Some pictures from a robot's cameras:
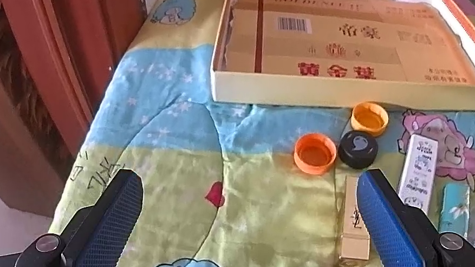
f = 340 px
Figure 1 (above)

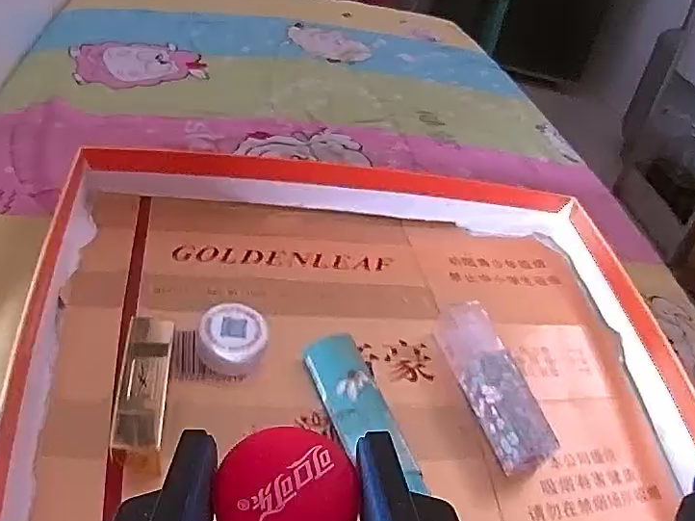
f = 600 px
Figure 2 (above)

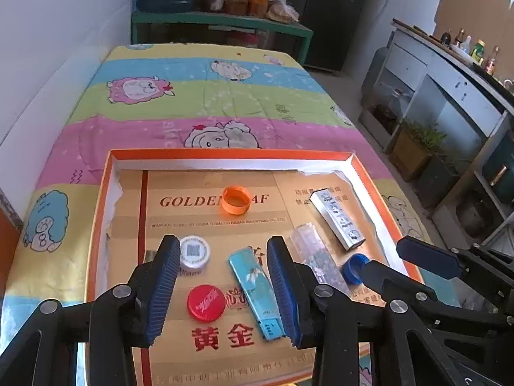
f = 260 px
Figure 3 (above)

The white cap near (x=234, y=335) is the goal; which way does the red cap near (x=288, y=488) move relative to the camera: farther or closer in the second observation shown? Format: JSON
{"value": "farther"}
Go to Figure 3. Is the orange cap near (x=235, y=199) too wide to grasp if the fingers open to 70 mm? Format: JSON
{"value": false}
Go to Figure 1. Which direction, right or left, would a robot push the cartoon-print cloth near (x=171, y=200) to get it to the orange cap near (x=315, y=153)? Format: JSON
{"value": "right"}
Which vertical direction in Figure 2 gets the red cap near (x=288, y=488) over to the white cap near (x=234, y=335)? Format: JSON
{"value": "up"}
